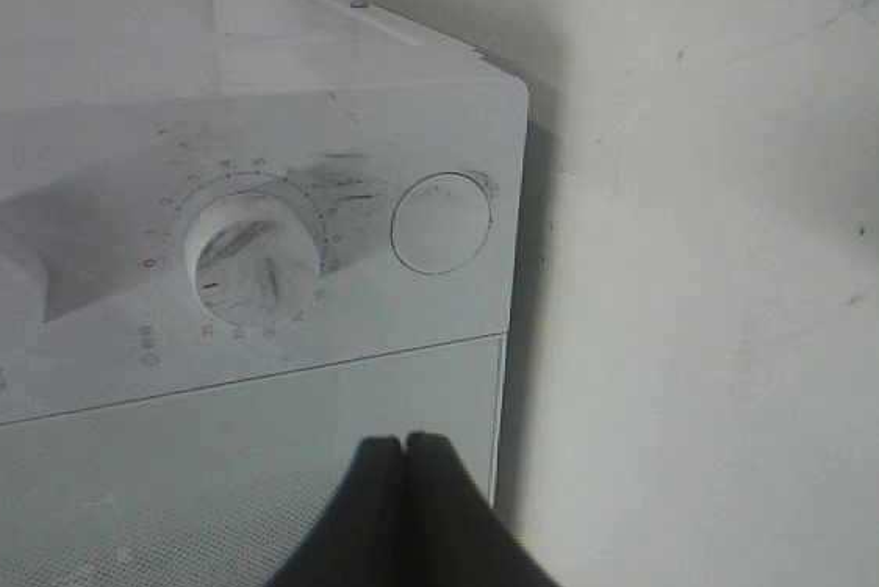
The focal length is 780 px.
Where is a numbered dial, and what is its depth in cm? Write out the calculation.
Location: (252, 257)
Endpoints: (230, 197), (274, 320)
Size in the image = sqrt((274 - 230)^2 + (320 - 197)^2) = 131 px
Physical size: about 3.8 cm
Depth = focal length * physical size / size in the image = 780 * 3.8 / 131 = 22.6 cm
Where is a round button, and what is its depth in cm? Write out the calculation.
Location: (440, 227)
Endpoints: (441, 174), (441, 273)
Size in the image = 273 - 174 = 99 px
Physical size: about 3.4 cm
Depth = focal length * physical size / size in the image = 780 * 3.4 / 99 = 26.8 cm
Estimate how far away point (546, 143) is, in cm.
27.5
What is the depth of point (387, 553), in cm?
8.4
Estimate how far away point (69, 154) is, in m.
0.21
